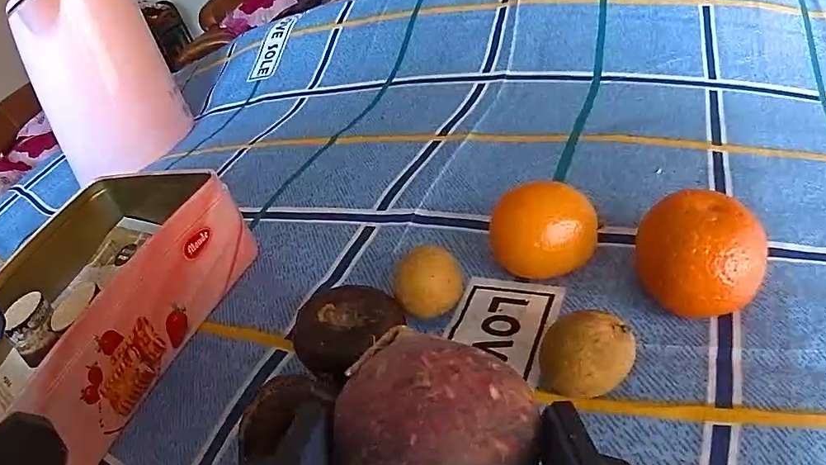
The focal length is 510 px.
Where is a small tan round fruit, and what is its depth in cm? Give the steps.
Position in the image: (586, 355)
Edges: (587, 310), (587, 397)
Size in pixels = 397 - 310 = 87 px
Actual size: about 2.5 cm
Depth = focal length * actual size / size in pixels = 510 * 2.5 / 87 = 14.7 cm
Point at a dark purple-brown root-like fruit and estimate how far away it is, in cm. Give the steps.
Position in the image: (338, 322)
Edges: (300, 361), (380, 290)
Size in pixels = sqrt((380 - 300)^2 + (361 - 290)^2) = 107 px
Actual size: about 3.6 cm
Depth = focal length * actual size / size in pixels = 510 * 3.6 / 107 = 17.2 cm
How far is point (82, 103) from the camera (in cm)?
35.0
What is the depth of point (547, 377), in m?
0.147
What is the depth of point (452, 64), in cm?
35.0
